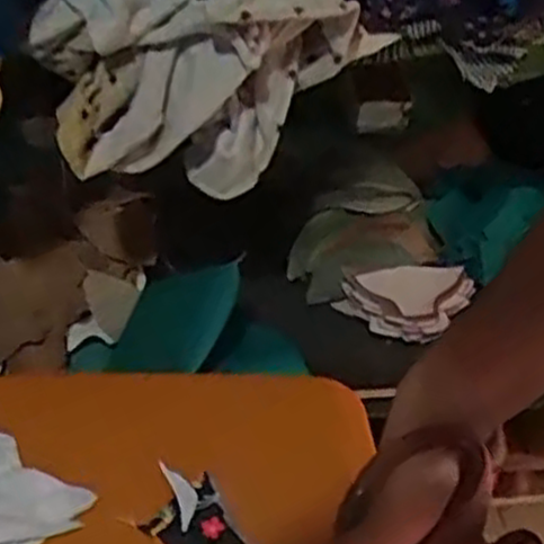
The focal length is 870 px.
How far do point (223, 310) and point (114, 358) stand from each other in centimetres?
11.0

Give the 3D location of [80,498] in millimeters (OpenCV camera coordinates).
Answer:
(-107, 127, 480)

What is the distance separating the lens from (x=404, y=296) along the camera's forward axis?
2.240ft

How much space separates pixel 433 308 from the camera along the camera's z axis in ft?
2.256

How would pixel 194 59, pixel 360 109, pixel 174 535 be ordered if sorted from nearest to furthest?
pixel 174 535 → pixel 194 59 → pixel 360 109

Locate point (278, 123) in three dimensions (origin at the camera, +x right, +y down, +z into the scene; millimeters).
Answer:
(4, -93, 546)

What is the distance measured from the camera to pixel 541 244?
415 mm

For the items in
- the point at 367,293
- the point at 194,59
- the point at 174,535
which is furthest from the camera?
the point at 367,293

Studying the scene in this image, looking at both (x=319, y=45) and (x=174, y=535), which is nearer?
(x=174, y=535)

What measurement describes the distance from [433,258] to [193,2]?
13.50 inches

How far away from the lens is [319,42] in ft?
1.774

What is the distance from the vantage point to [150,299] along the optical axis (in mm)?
689

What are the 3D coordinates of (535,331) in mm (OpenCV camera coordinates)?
(123, 28, 405)

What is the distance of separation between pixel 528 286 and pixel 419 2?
8.46 inches

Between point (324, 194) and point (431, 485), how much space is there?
0.417 m

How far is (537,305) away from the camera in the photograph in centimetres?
40.7

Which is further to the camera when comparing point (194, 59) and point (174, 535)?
point (194, 59)

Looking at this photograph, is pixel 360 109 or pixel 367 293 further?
pixel 360 109

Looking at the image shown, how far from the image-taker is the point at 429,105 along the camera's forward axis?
3.033 ft

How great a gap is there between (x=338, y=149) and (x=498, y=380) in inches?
15.78

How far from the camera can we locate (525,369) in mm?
403

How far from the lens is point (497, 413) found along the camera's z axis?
0.398 meters

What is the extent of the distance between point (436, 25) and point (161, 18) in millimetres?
173
